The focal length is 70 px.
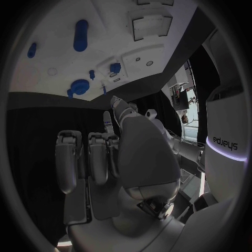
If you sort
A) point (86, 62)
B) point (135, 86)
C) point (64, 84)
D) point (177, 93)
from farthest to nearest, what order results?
point (177, 93), point (135, 86), point (64, 84), point (86, 62)

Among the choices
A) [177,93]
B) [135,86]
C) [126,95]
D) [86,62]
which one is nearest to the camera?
[86,62]

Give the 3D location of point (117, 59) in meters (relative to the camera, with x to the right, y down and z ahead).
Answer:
(-0.018, -0.135, 0.148)

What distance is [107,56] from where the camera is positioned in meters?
0.133

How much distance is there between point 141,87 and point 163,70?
7.13 inches

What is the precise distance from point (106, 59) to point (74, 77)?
0.312 feet

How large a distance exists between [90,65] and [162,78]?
1.260 ft

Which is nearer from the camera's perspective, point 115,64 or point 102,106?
point 115,64

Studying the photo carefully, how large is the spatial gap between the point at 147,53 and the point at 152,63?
5.5 cm

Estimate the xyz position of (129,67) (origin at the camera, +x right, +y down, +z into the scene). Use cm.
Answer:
(1.7, -14.1, 18.5)

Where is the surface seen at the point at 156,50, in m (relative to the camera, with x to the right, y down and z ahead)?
(0.083, -0.153, 0.130)

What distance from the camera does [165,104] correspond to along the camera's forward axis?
129.6 centimetres

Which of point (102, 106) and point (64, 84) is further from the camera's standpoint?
point (102, 106)

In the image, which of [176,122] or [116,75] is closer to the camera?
[116,75]

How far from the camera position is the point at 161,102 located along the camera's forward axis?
1289mm

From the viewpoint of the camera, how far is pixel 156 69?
0.731ft

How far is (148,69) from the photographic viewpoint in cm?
21.4

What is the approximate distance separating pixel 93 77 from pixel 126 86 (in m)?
0.211

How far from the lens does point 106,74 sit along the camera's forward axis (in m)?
0.186

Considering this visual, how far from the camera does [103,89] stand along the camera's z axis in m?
0.288

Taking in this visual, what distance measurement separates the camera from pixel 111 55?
5.18 inches

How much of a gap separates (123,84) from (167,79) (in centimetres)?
29.5

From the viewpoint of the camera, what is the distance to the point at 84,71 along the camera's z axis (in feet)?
0.479
